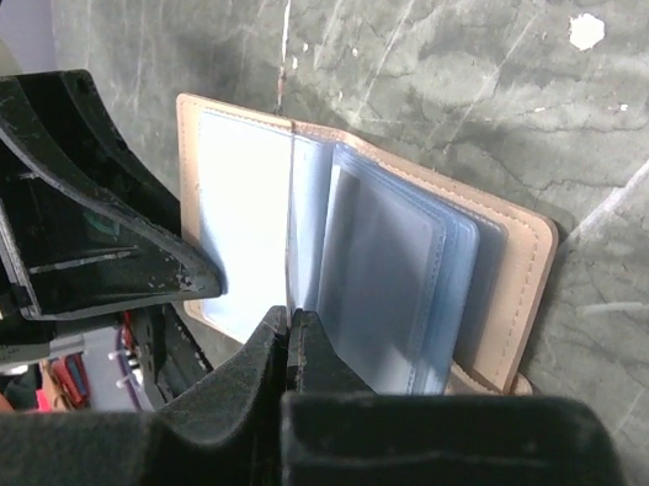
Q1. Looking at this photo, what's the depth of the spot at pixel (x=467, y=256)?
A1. Close to 13.7 cm.

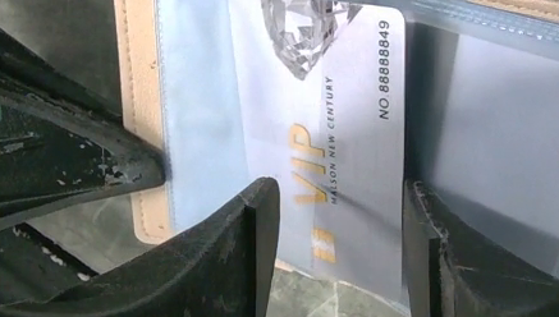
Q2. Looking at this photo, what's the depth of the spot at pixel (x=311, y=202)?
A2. Close to 16.3 cm.

